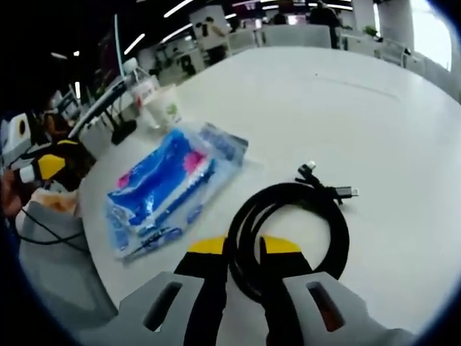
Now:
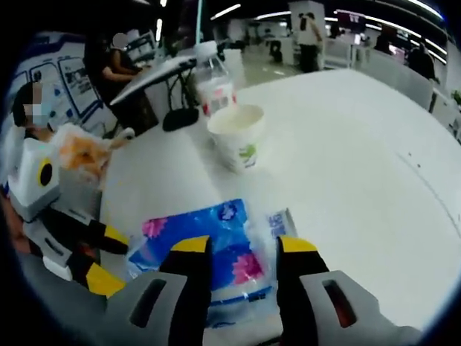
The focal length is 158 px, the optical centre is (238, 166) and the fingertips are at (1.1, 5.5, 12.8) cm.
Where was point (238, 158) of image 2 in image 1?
[168, 116]
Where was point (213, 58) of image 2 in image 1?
[135, 68]
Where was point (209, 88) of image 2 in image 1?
[138, 87]
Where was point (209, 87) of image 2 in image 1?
[138, 87]
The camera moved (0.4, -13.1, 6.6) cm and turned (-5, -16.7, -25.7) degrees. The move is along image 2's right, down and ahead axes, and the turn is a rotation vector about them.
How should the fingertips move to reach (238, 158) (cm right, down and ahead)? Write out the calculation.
Match in image 1: (168, 116)
Lens distortion: too large to triangulate
Depth ≈ 19.8 cm
Right of the camera = (x - centre x) * depth / focal length = (238 - 238) * 19.8 / 158 = 0.0 cm
Down from the camera = (y - centre y) * depth / focal length = (158 - 166) * 19.8 / 158 = -1.0 cm
Offset = (right, down, depth) - fingertips = (0.0, -1.0, 19.8) - (1.1, 5.5, 12.8) = (-1.1, -6.5, 7.0) cm
Between the fingers? no
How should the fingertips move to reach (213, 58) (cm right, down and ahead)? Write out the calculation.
Match in image 1: (135, 68)
Lens distortion: too large to triangulate
Depth ≈ 17.8 cm
Right of the camera ≈ -3.5 cm
Down from the camera ≈ -14.9 cm
Offset = (right, down, depth) - fingertips = (-3.5, -14.9, 17.8) - (1.1, 5.5, 12.8) = (-4.6, -20.4, 5.0) cm
Between the fingers? no
